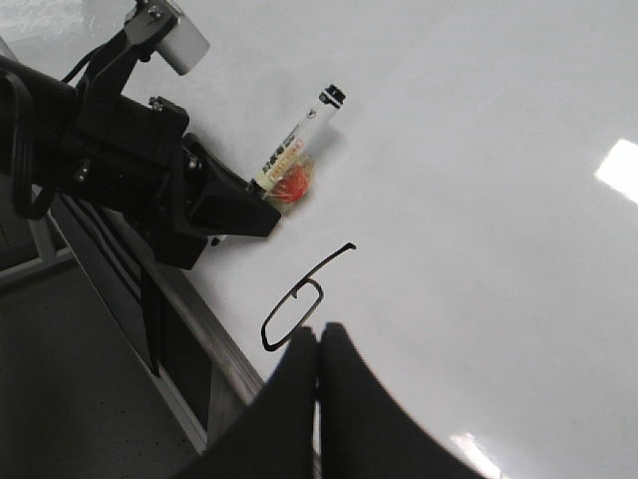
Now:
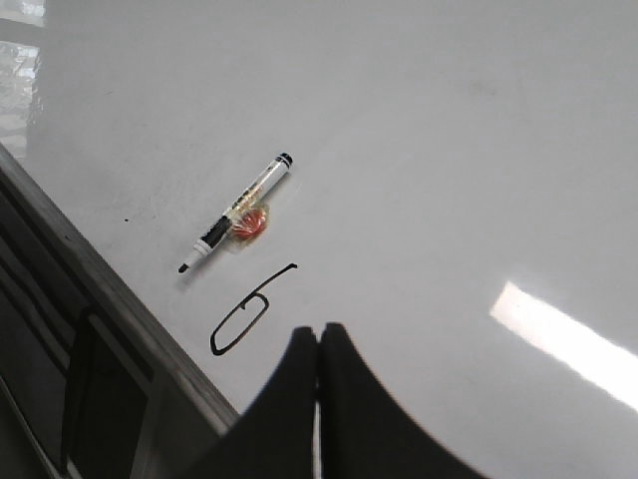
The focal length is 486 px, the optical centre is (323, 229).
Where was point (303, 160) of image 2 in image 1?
[359, 94]
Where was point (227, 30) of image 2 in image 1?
out of view
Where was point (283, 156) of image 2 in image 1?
[330, 91]
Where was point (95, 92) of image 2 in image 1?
[112, 1]
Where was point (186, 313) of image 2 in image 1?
[234, 297]
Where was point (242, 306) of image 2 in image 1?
[294, 294]
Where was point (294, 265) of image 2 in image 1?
[352, 246]
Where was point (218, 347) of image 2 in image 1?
[270, 342]
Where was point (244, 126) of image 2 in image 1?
[285, 44]
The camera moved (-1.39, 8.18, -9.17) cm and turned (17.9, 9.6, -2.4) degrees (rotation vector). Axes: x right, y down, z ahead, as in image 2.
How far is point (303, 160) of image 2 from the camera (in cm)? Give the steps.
Match in image 1: (359, 94)
Lens distortion: small
Without the rotation = (359, 94) rotated by (-17.9, -9.6, 2.4) degrees = (279, 249)
Parallax in y = 249 - 160 = 89 px
Pixels from centre = 249 - 229 = 20 px
Depth = (focal length × move down - pixels from centre × move ahead) / parallax = (486 × 8.18 - 20 × (-9.17)) / 89 = (3975.48 - (-183.4)) / 89 = 4158.88 / 89 = 46.7 cm
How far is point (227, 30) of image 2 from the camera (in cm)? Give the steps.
Match in image 1: out of view, so can't triangulate
Depth ≈ 58.9 cm
